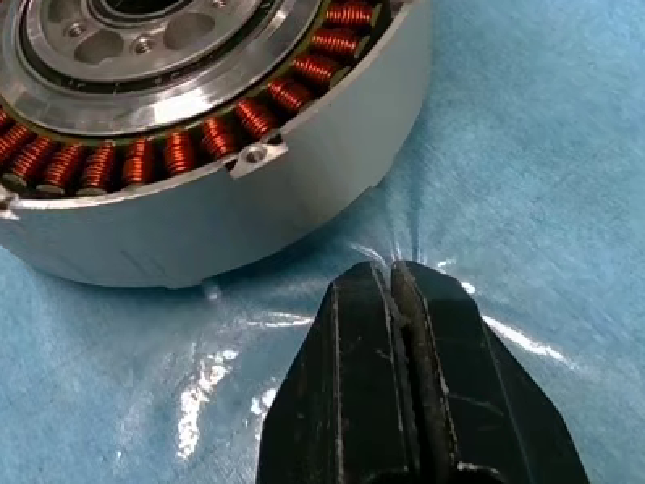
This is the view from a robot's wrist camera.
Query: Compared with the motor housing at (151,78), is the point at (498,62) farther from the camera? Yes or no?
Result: yes
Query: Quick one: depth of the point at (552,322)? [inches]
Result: around 3.8 inches
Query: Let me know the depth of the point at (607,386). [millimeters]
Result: around 92 millimeters
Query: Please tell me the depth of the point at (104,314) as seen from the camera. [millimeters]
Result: around 110 millimeters
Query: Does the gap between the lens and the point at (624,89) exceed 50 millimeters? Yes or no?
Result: yes
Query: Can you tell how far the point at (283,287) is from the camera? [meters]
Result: around 0.107 meters
